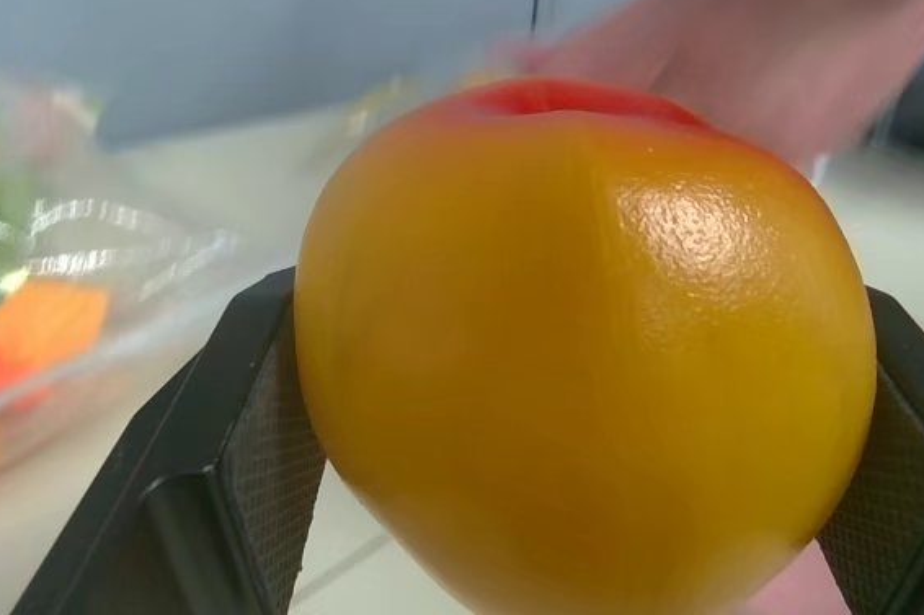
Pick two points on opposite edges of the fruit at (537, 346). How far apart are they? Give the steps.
True size ≈ 6.2 cm
Edges: (296, 346), (875, 346)
Size in pixels = 875 − 296 = 579 px
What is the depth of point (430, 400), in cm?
6.1
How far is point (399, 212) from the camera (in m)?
0.064
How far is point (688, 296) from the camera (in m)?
0.057
